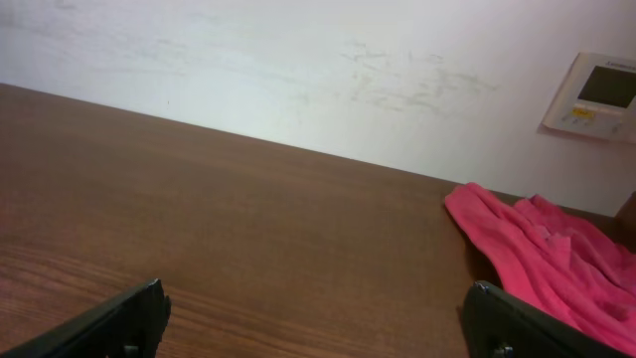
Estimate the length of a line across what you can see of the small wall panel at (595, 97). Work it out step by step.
Real size: about 12.9 cm
Edges: (588, 135), (604, 55)
Size in the image = sqrt((604 - 588)^2 + (135 - 55)^2) = 82 px
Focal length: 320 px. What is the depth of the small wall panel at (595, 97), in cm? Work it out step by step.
Depth = focal length * real size / size in the image = 320 * 12.9 / 82 = 50.3 cm
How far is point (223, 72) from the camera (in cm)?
58.6
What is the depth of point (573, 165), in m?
0.580
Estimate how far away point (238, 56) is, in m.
0.570
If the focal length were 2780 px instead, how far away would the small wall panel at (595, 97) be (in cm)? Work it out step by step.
Depth = focal length * real size / size in the image = 2780 * 12.9 / 82 = 437.3 cm
